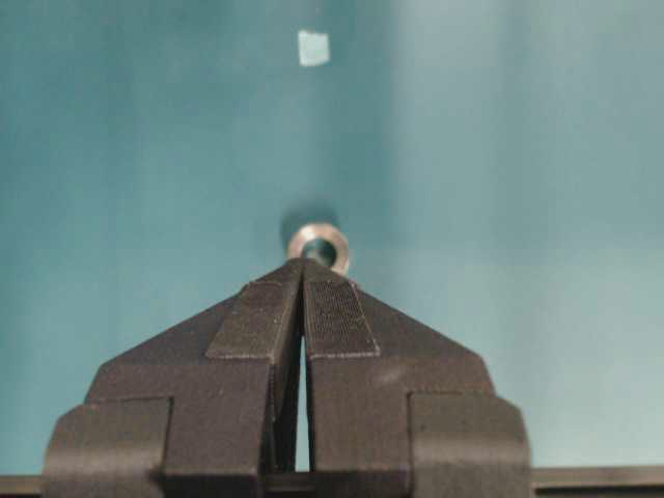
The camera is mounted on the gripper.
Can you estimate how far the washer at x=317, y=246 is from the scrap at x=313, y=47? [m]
0.078 m
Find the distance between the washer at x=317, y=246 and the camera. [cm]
26.6 cm
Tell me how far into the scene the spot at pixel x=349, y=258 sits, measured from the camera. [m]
0.263 m
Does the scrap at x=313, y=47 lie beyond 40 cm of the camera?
No
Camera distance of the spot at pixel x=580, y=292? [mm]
263 mm
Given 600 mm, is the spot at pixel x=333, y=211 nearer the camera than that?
Yes
